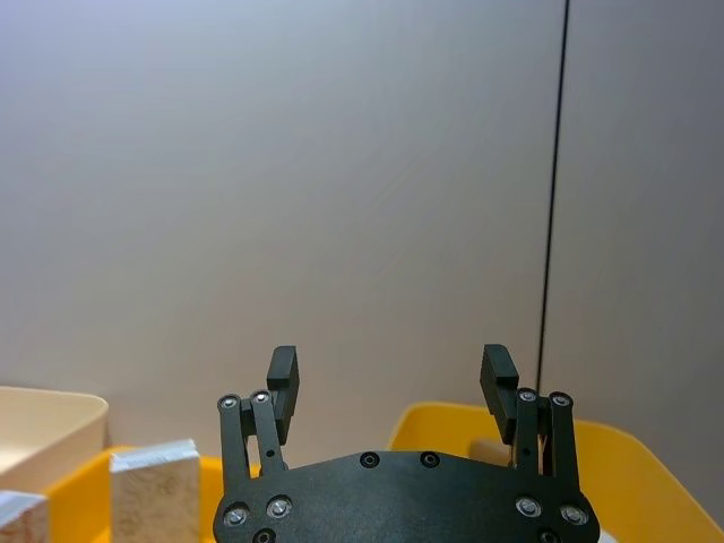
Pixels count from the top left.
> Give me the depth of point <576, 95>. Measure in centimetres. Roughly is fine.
40 cm
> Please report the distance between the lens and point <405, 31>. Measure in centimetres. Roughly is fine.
42 cm
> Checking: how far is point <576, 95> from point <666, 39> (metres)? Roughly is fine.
0.09 m
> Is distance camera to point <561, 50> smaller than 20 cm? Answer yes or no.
no
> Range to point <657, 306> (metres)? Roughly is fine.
0.41 m
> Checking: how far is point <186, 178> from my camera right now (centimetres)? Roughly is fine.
47 cm
